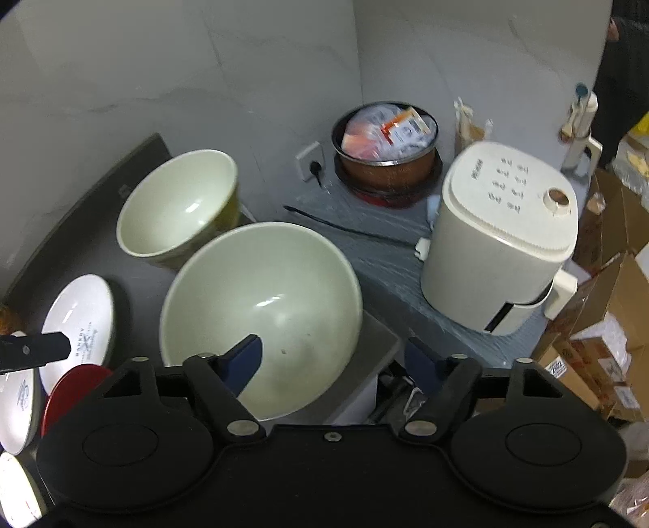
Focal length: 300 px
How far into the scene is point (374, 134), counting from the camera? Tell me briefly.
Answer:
Point (374, 134) lies at roughly 22.1in from the camera.
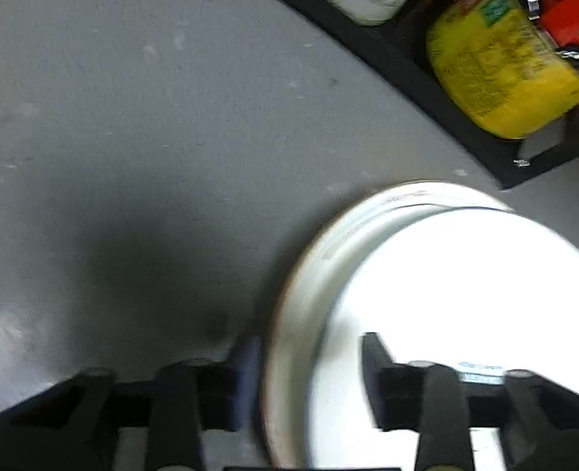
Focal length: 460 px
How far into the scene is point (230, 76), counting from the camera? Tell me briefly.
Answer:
Point (230, 76) lies at roughly 9.0in from the camera.
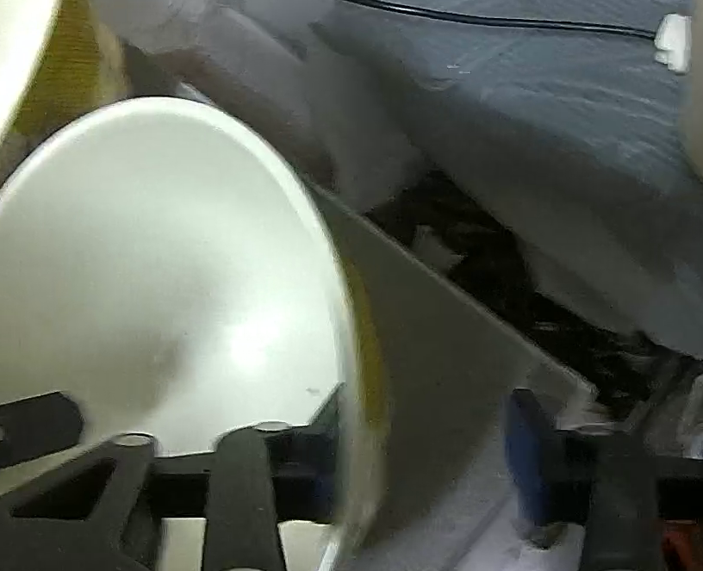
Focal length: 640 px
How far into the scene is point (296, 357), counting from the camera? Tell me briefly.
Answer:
Point (296, 357) lies at roughly 7.0in from the camera.
